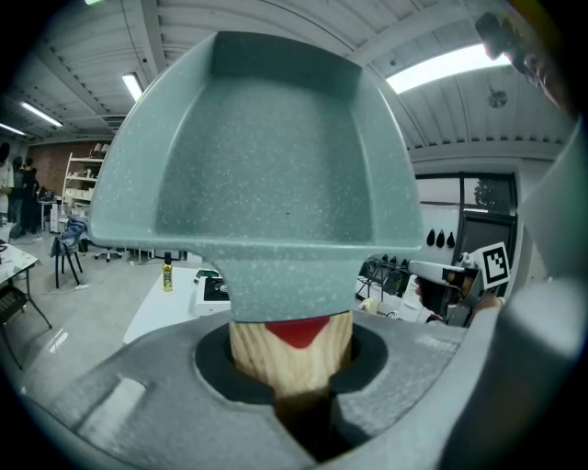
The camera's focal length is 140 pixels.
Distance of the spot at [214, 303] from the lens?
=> 0.505m.
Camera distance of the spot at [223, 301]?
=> 0.535m.
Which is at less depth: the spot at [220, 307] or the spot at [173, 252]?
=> The spot at [220, 307].
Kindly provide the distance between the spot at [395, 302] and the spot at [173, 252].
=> 4.229m.
